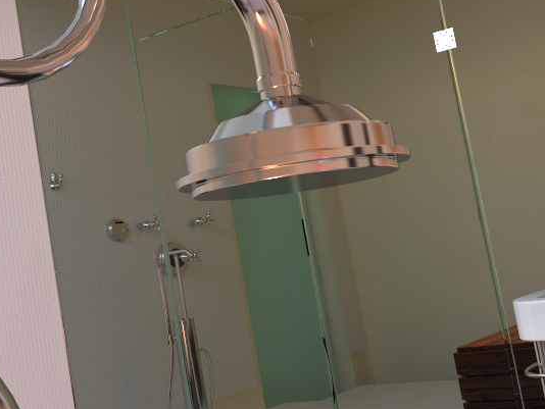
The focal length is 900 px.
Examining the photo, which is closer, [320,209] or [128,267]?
[320,209]

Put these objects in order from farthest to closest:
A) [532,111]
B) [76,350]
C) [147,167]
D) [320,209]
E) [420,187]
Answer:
[76,350] > [147,167] > [320,209] > [420,187] > [532,111]

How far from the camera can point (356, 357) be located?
3.16 meters

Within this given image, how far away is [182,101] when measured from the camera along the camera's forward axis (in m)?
3.59

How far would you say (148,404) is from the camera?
377cm

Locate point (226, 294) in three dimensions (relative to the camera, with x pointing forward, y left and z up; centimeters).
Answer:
(349, 18, -34)

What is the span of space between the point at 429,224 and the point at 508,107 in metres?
0.47

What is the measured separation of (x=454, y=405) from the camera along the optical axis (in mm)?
2949

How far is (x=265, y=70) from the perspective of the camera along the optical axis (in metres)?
0.28

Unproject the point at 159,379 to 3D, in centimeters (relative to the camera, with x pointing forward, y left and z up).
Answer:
(372, 45, -71)

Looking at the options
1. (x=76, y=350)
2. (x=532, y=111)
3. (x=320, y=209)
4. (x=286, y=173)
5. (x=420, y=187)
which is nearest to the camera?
(x=286, y=173)

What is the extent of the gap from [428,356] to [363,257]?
40cm

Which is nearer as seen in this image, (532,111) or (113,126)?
(532,111)

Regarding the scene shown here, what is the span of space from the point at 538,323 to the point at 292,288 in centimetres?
153

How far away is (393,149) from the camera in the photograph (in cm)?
26

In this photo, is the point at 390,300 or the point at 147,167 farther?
the point at 147,167

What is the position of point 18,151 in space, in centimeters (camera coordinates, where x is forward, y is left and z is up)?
(403, 110, 23)

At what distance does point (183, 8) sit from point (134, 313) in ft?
4.13

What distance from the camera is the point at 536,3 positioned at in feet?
8.94

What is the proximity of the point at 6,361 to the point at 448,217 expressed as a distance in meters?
1.97

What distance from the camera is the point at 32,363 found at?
12.8ft

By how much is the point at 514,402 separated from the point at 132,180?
1.79m

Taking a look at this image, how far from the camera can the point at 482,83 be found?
283cm
